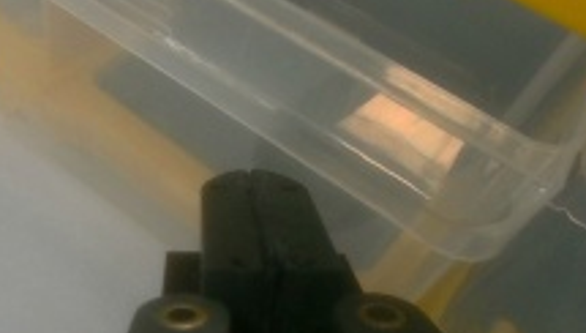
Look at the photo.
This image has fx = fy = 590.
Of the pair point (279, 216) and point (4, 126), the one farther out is point (4, 126).
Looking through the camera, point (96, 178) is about 18.0 centimetres away.
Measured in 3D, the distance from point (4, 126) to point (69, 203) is 3.8 centimetres.
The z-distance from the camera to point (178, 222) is 17.1 centimetres.
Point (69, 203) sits 17.4 centimetres from the camera.
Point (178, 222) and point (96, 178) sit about 3.2 centimetres from each other.
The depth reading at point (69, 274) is 16.0 centimetres.
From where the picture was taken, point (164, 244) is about 17.5 centimetres away.
